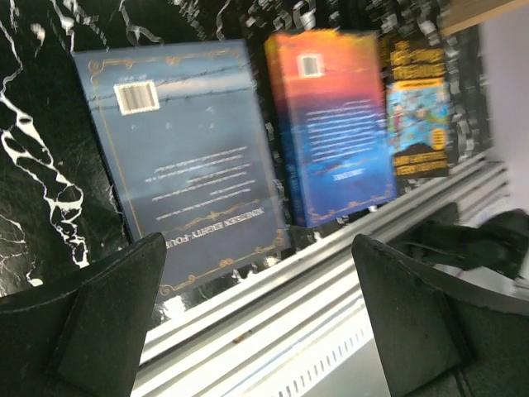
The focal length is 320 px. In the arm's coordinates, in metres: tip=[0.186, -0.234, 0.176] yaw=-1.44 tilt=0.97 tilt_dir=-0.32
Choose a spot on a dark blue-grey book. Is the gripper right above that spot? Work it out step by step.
Dark blue-grey book: pixel (175, 111)
Spot straight below the gripper: (167, 218)
Gap right in the picture ≈ 0.006 m
Gap up in the picture ≈ 0.092 m
Picture right, in the arm's axes = (cos(yaw), sin(yaw)) = (cos(-1.44), sin(-1.44)) = (0.130, -0.991)
Picture up, in the arm's axes = (-sin(yaw), cos(yaw)) = (0.991, 0.130)
Move = gap right × picture right + gap up × picture up = 0.006 × (0.130, -0.991) + 0.092 × (0.991, 0.130) = (0.092, 0.006) m
Target = tip + move = (0.186, -0.234) + (0.092, 0.006) = (0.278, -0.228) m
Distance to move = √(0.092² + 0.006²) = 0.092 m
Lined up (within 0.02 m)? 0.092 ≥ 0.02, so no
